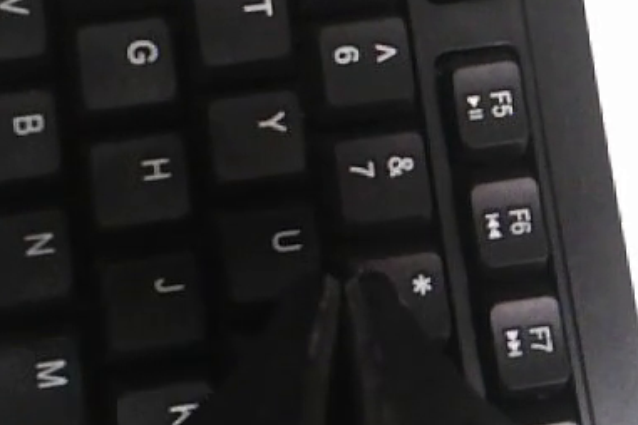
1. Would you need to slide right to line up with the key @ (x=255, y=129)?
No.
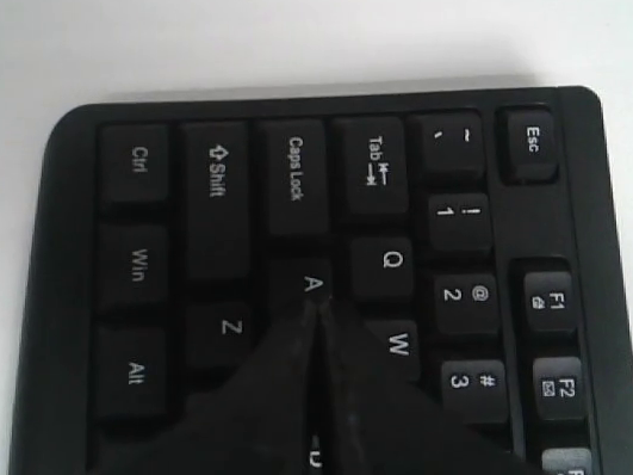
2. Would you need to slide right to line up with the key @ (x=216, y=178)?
No.
